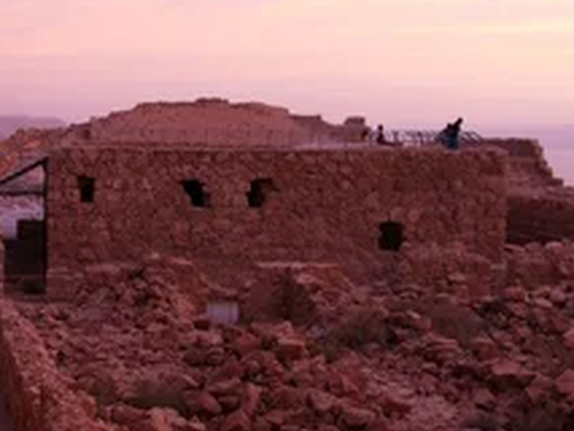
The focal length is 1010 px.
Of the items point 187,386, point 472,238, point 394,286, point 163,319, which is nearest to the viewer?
point 187,386

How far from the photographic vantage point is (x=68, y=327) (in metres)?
11.9

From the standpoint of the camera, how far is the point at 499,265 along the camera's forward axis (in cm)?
1509

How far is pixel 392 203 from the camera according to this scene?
659 inches

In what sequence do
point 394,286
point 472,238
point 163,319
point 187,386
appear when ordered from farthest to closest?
1. point 472,238
2. point 394,286
3. point 163,319
4. point 187,386

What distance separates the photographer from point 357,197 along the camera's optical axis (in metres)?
16.5

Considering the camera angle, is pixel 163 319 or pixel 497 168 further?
pixel 497 168

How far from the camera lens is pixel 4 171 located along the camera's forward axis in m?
28.5

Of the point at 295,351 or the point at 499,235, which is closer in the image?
the point at 295,351

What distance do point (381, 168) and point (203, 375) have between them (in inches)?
309

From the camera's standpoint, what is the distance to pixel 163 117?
83.1 ft

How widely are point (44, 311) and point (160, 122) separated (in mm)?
12518

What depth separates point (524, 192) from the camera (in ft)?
75.2

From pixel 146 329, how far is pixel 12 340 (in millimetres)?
1680

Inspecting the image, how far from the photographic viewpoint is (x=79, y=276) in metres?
14.9

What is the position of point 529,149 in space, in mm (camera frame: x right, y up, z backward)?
(5888, 1628, -26103)

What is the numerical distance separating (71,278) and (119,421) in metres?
7.28

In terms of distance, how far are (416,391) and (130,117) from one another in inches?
680

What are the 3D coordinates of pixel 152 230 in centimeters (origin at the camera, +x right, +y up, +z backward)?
(-210, -23, -1556)

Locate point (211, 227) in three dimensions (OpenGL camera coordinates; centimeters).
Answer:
(-120, -19, -1587)

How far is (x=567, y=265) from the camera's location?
15491mm

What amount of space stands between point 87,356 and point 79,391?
1790 millimetres

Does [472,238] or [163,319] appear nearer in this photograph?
[163,319]
